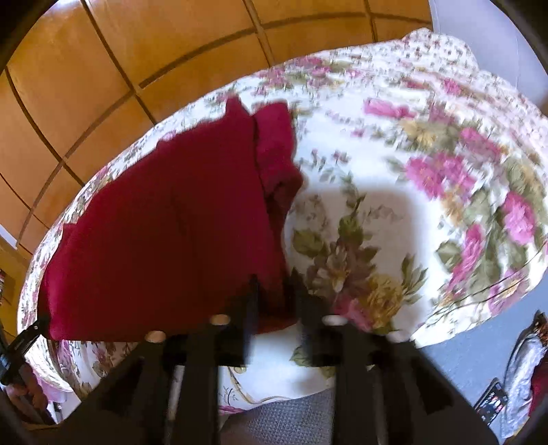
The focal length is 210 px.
<question>Not the pixel distance, the real one: how far is the spot at pixel (195, 85) from the bedspread at (427, 164)?
A) 59 centimetres
B) 86 centimetres</question>
<answer>A</answer>
<question>Is the bedspread at (427, 164) or is the spot at pixel (195, 85) the farther one from the camera?
A) the bedspread at (427, 164)
B) the spot at pixel (195, 85)</question>
<answer>B</answer>
<question>Please verify whether the lens is less than 30 centimetres from the spot at pixel (314, 290).
A) No
B) Yes</question>
<answer>B</answer>
<question>the depth at the spot at pixel (245, 134)?
A) 28 centimetres
B) 18 centimetres
C) 11 centimetres</question>
<answer>B</answer>
<question>For this image, determine the depth of the spot at pixel (99, 162).
A) 51 centimetres
B) 34 centimetres
C) 23 centimetres</question>
<answer>A</answer>
<question>For the log: distance between the spot at pixel (436, 338) and the spot at pixel (245, 134)?
A) 15 centimetres
B) 23 centimetres</question>
<answer>B</answer>
<question>How far off is the spot at pixel (256, 96) from the spot at pixel (314, 290)?
A) 76 centimetres
B) 165 centimetres
C) 16 centimetres
D) 35 centimetres</question>
<answer>D</answer>
